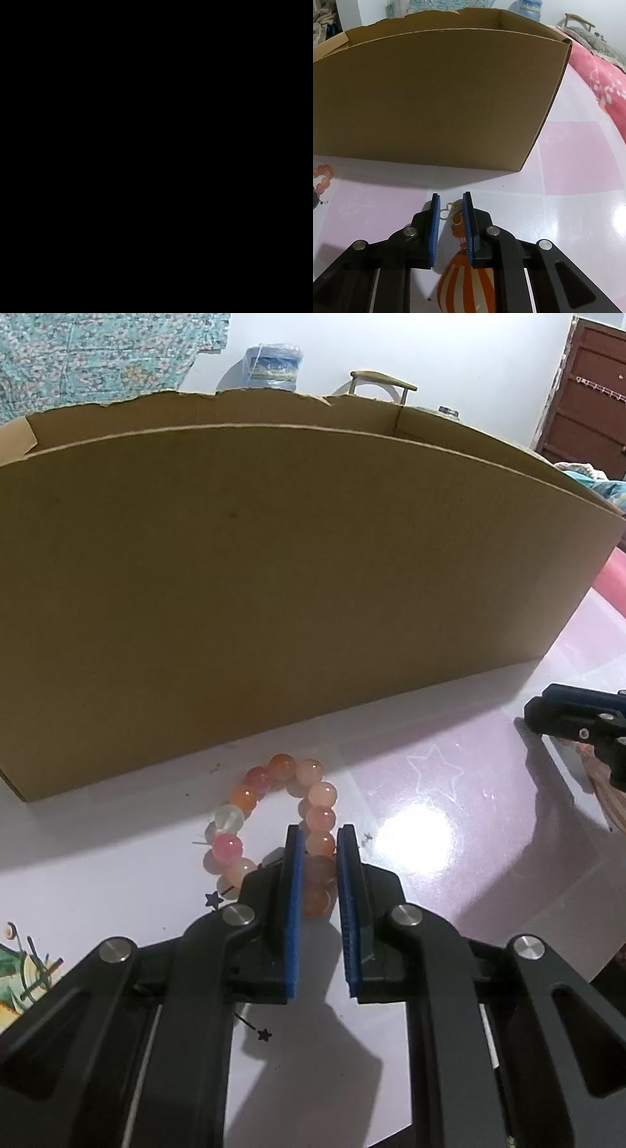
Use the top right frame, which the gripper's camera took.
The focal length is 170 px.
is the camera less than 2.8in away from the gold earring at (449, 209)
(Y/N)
N.
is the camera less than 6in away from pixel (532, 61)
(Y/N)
Y.
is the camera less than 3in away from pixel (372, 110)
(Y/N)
N.
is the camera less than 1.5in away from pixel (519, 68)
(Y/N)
N.
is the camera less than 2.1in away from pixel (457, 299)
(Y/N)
N.
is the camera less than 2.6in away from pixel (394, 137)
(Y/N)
N.
